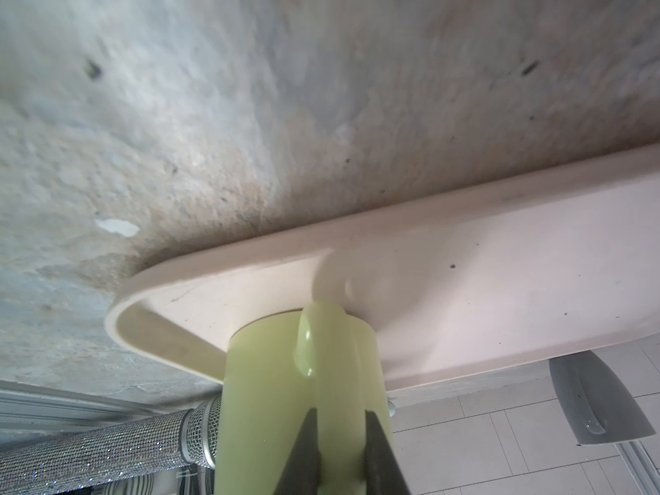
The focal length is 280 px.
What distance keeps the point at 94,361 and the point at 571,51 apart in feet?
0.70

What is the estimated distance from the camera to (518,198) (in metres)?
0.07

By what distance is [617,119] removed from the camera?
0.237 feet

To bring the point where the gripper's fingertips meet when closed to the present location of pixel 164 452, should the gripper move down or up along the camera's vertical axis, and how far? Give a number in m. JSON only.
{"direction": "down", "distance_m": 0.091}

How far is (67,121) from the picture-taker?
0.179ft

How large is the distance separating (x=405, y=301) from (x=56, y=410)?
0.811ft

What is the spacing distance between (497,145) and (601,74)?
0.02 metres

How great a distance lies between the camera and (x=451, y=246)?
0.324 ft

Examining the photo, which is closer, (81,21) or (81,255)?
(81,21)

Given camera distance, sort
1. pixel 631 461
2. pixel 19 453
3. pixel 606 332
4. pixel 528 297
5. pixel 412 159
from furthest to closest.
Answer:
1. pixel 631 461
2. pixel 606 332
3. pixel 19 453
4. pixel 528 297
5. pixel 412 159

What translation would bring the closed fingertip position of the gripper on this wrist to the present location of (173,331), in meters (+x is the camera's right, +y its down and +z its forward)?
(-0.066, -0.023, 0.024)

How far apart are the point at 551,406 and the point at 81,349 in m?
0.89

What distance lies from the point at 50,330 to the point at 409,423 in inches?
29.34

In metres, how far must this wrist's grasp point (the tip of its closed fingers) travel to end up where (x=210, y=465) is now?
0.17

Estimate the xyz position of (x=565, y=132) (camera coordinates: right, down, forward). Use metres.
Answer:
(0.062, -0.028, 0.073)

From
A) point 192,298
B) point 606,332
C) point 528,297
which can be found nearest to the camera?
point 192,298

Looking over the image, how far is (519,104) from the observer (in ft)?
0.21

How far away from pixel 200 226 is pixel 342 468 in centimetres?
7.1

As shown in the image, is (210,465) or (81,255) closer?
(81,255)

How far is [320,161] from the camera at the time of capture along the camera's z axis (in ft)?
0.23

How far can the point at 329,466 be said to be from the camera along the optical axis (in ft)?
0.22

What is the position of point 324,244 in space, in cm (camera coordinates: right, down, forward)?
(-0.2, 0.0, 7.4)

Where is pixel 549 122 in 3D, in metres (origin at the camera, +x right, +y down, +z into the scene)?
(0.055, -0.029, 0.070)

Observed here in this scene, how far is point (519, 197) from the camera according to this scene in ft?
0.23

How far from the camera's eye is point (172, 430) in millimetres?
212

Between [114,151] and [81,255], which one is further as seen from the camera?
[81,255]

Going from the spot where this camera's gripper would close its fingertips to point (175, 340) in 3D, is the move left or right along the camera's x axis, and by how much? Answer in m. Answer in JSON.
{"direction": "left", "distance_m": 0.066}
